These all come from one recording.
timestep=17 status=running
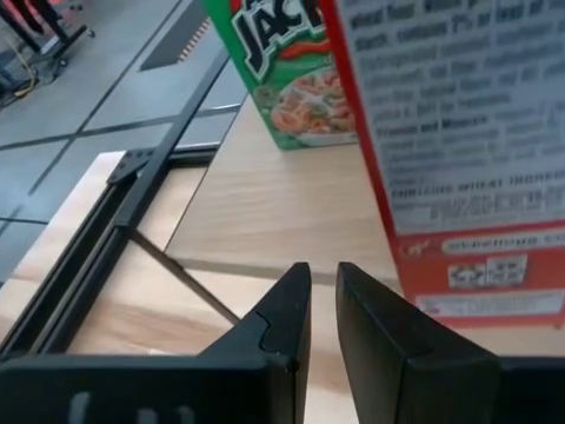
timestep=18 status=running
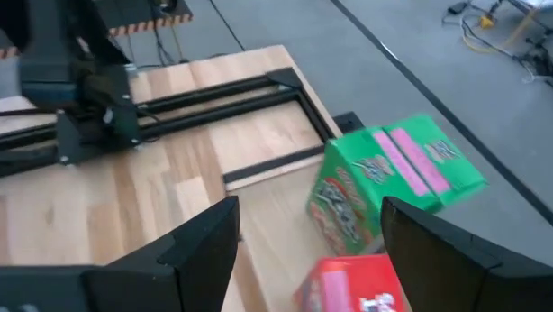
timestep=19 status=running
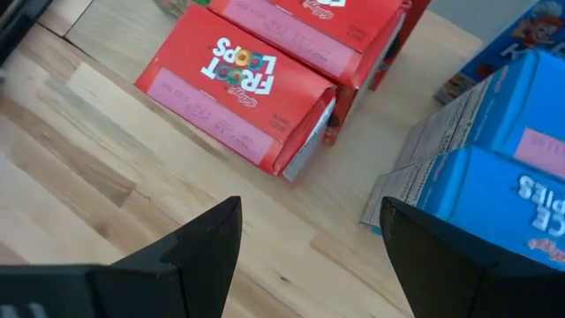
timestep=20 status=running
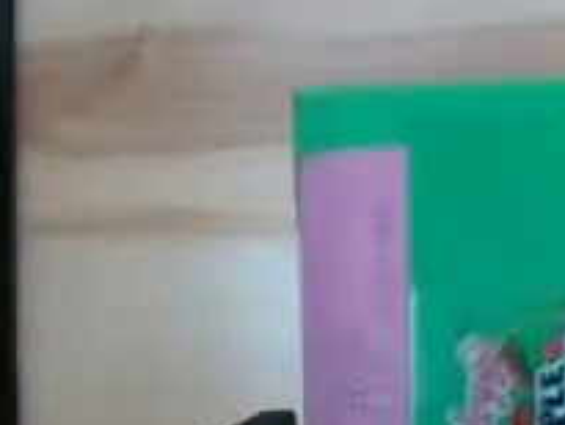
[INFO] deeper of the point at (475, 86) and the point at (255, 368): The point at (255, 368)
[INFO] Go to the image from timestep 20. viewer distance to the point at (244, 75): 0.231 metres
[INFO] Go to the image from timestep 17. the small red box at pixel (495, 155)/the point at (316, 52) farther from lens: The point at (316, 52)
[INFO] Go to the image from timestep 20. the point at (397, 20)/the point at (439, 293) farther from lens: The point at (397, 20)
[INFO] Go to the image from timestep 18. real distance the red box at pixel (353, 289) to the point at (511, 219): 1.708 metres
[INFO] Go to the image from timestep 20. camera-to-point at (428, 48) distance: 0.221 metres
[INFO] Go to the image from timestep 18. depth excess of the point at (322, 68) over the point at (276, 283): 1.690 metres
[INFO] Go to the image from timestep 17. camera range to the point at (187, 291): 0.370 metres
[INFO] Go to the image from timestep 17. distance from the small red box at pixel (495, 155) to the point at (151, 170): 0.157 metres
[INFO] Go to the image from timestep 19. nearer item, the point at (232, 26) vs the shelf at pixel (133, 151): The point at (232, 26)
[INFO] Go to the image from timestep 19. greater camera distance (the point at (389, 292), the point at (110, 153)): The point at (110, 153)
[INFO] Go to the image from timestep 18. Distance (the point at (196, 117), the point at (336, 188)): 0.374 metres
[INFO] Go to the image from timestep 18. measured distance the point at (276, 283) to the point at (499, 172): 1.800 metres
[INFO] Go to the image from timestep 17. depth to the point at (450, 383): 0.045 metres
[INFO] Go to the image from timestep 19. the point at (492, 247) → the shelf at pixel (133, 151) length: 0.421 metres
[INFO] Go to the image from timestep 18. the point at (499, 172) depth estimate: 1.571 metres
